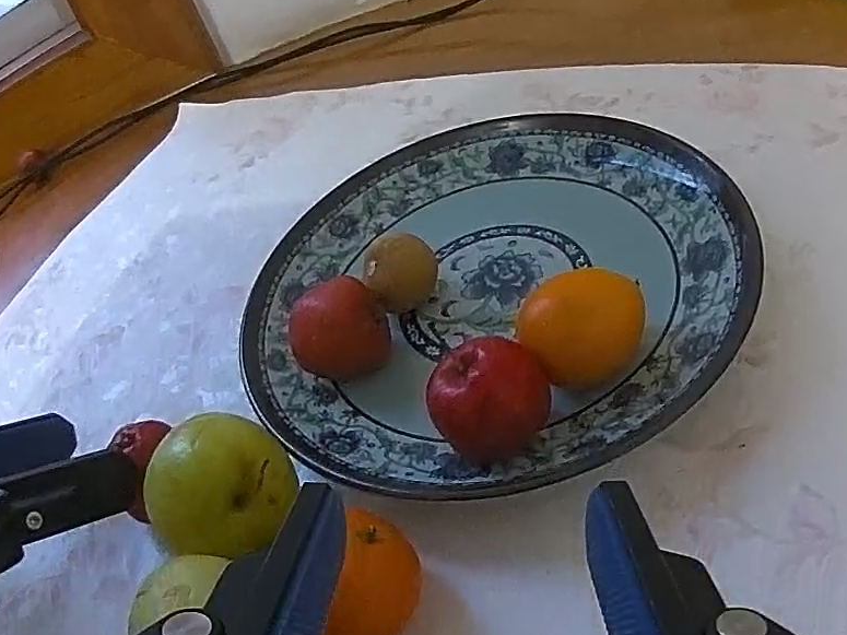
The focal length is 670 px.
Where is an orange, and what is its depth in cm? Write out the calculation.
Pixel: (579, 319)
Edge pixels: (549, 279), (623, 368)
Apparent size = √((623 - 549)² + (368 - 279)²) = 116 px
Real size ≈ 3.2 cm
Depth = focal length × real size / apparent size = 670 × 3.2 / 116 = 18.5 cm
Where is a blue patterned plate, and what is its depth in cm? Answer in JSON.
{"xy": [519, 201], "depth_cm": 26.0}
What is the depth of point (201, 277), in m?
0.293
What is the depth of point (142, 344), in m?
0.271
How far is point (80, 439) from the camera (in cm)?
24.2
